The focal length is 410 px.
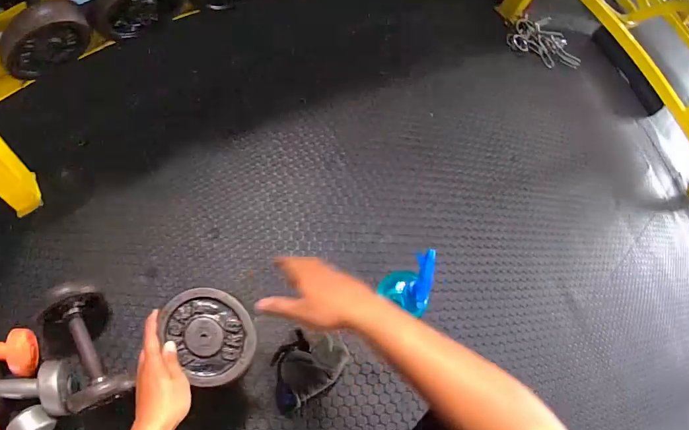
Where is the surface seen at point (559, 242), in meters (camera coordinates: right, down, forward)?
(0.549, 0.062, 0.934)

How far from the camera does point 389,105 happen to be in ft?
3.080

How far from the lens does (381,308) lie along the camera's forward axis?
0.426 meters

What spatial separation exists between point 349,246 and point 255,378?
1.012ft

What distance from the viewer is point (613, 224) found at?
1.032 m

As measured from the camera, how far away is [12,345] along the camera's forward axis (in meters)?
0.471

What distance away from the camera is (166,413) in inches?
15.24

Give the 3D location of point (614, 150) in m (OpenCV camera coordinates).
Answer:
(0.921, -0.225, 1.146)

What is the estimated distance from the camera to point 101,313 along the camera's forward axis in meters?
0.587

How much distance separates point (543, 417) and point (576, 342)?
0.659 m

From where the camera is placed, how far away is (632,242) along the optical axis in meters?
1.023

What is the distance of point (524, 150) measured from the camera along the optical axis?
1000 mm

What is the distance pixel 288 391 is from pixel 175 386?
0.887 feet

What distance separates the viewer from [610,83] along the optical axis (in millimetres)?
1303

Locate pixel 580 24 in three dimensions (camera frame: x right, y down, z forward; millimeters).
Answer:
(971, -767, 1311)
